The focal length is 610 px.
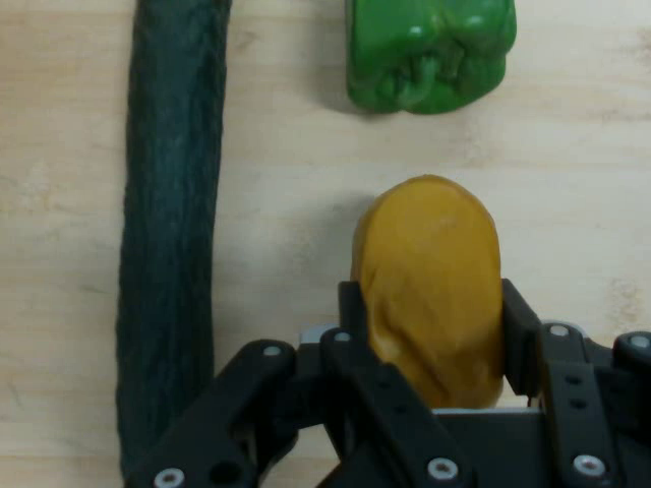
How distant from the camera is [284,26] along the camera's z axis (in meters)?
0.280

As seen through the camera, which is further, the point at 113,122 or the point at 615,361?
the point at 113,122

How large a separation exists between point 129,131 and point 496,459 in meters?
0.195

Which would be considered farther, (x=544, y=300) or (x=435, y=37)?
(x=544, y=300)

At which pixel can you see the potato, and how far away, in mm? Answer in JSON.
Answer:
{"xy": [432, 285], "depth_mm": 172}

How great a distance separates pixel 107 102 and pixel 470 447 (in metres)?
0.223

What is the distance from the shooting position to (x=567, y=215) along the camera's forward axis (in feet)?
0.872

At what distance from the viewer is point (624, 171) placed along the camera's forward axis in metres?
0.271

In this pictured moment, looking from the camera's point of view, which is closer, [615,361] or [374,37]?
[615,361]

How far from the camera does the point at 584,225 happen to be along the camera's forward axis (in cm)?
26.5

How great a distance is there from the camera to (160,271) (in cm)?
23.2

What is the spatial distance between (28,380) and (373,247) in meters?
0.156

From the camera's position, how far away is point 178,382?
0.228 meters

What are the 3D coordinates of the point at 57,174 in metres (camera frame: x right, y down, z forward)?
(-0.113, -0.029, 0.261)

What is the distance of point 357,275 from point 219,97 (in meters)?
0.111

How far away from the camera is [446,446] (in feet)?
0.319

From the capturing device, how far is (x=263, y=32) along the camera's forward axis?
0.917ft

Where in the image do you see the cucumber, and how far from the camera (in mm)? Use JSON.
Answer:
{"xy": [173, 234], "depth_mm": 234}

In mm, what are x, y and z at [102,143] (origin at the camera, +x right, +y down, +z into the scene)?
(-96, -43, 265)
